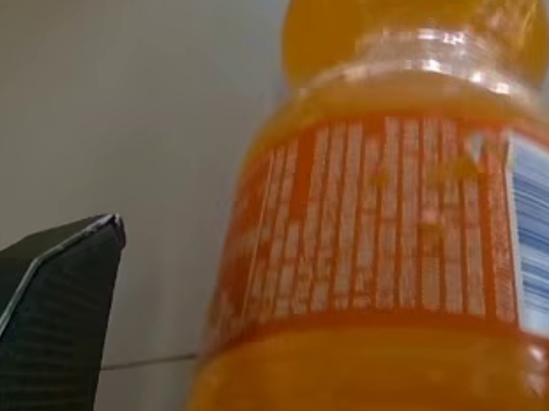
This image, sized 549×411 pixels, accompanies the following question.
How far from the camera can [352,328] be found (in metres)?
0.076

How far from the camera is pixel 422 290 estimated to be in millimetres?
77

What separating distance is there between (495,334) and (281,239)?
0.090 feet

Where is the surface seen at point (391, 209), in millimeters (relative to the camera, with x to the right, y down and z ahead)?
(14, 0, 82)

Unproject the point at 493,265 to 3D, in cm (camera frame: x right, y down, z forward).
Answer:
(2.5, 0.7, 7.9)

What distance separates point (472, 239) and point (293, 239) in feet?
0.069

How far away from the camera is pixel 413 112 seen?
0.090 meters

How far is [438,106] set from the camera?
0.090 meters

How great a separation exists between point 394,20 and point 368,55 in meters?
0.012

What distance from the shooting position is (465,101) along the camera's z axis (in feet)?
0.301

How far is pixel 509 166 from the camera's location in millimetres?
87

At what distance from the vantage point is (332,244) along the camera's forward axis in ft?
0.268

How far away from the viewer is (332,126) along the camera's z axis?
0.092 m

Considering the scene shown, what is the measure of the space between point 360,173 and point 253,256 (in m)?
0.017

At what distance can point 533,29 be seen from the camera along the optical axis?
0.415 ft

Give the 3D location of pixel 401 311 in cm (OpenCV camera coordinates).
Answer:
(1.4, 1.1, 7.6)

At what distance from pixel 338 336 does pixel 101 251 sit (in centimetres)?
3.7
